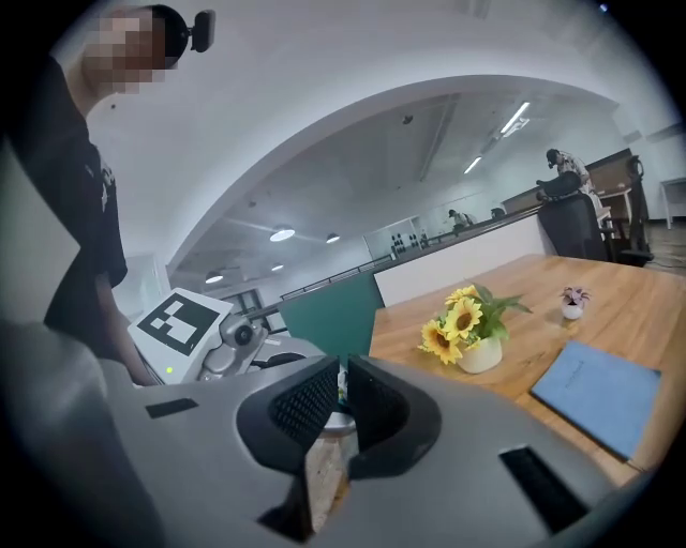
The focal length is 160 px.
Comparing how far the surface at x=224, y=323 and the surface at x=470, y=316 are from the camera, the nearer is the surface at x=224, y=323.
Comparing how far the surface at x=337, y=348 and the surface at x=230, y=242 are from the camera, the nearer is the surface at x=337, y=348.
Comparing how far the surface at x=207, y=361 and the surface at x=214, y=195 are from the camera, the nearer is the surface at x=207, y=361.
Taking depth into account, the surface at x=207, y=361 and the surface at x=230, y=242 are 473.8 cm apart.
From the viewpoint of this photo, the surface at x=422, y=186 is 432.5 cm away.
